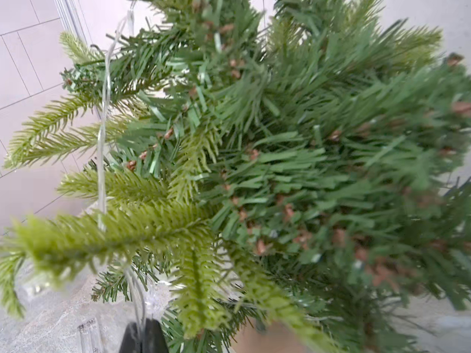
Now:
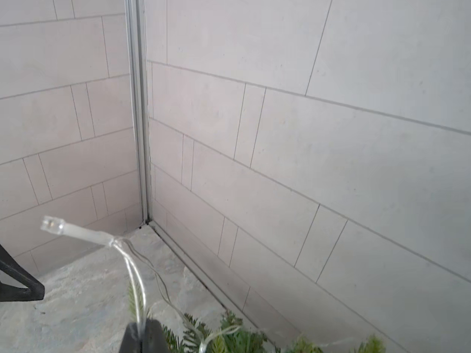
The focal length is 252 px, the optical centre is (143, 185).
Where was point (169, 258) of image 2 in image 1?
hidden
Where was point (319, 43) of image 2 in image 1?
out of view
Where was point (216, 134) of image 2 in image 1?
[151, 13]
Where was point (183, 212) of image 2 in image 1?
hidden
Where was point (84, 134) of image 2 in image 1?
[31, 88]
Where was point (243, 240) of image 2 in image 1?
hidden
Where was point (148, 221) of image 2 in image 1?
hidden
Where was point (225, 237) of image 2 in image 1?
hidden
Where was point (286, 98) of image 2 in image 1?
out of view
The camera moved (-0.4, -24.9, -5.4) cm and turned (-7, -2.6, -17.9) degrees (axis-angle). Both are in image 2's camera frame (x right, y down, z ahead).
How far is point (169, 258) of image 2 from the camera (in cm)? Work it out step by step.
Same point in image 1: hidden, so can't triangulate
Depth ≈ 72.5 cm
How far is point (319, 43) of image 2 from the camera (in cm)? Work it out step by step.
Same point in image 1: out of view, so can't triangulate
Depth ≈ 30.0 cm
